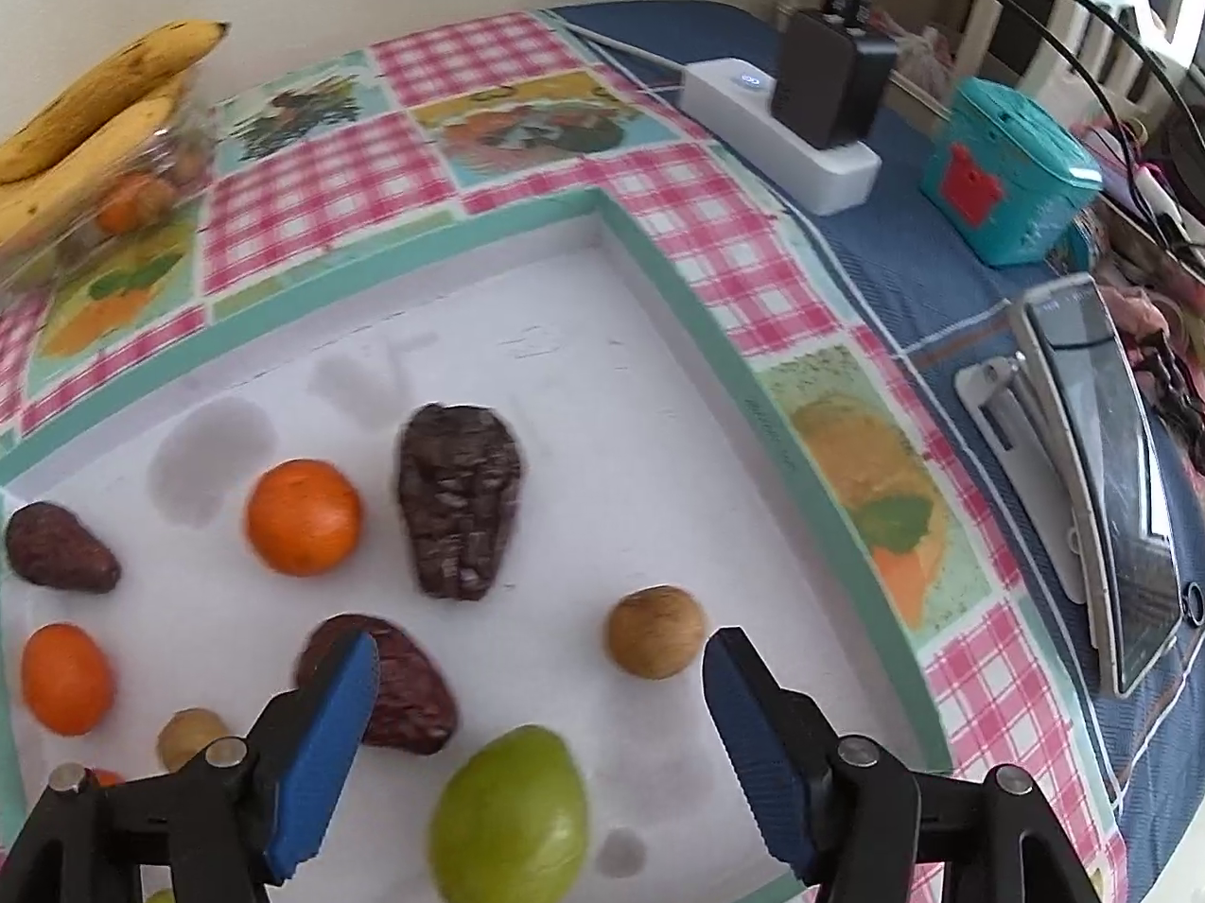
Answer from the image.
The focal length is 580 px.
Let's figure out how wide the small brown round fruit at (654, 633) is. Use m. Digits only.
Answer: 0.028
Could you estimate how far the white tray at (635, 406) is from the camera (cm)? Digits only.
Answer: 19.3
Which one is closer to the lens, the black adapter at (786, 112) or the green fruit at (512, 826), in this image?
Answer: green fruit
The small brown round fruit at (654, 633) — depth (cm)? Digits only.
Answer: 14.3
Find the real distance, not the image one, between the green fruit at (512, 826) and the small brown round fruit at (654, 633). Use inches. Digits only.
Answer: 2.4
